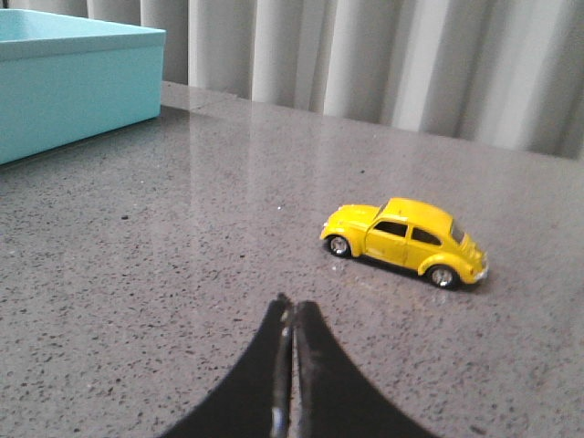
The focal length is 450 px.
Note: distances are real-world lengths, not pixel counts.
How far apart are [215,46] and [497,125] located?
1.470ft

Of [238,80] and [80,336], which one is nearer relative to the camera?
[80,336]

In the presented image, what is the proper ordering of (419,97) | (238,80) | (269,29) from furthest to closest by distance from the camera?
(238,80), (269,29), (419,97)

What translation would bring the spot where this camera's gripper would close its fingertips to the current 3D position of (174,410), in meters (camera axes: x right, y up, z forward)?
(-0.050, -0.051, 0.069)

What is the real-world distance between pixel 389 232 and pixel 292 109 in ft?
1.424

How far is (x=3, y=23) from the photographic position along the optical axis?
23.33 inches

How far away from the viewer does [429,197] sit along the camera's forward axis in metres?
0.423

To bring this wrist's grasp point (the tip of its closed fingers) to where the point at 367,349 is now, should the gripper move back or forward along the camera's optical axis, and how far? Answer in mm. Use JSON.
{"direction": "forward", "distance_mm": 112}

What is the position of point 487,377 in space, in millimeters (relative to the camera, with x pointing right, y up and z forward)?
(94, -82, 219)

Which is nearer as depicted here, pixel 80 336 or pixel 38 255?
pixel 80 336

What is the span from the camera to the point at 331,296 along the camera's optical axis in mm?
265

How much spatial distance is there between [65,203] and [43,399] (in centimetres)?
18.8

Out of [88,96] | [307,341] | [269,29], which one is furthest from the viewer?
[269,29]

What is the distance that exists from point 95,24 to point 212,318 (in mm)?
480

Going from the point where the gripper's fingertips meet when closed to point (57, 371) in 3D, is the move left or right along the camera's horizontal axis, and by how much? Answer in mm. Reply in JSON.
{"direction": "left", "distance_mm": 105}

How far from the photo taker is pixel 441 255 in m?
0.278

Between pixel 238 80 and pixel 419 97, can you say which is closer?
pixel 419 97

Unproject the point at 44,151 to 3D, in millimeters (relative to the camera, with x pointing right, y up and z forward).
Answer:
(-237, 54, 426)

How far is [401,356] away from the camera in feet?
0.742

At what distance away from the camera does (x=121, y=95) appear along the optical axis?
0.495 meters

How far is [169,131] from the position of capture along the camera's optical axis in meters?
0.519

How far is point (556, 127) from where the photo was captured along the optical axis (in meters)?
0.594

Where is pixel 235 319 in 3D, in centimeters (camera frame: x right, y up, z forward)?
(-3.2, -5.9, 23.9)

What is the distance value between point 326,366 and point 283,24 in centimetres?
66.7

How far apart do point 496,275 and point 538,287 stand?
0.026m

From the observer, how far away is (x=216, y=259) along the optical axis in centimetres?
28.9

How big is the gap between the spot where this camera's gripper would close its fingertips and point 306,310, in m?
0.015
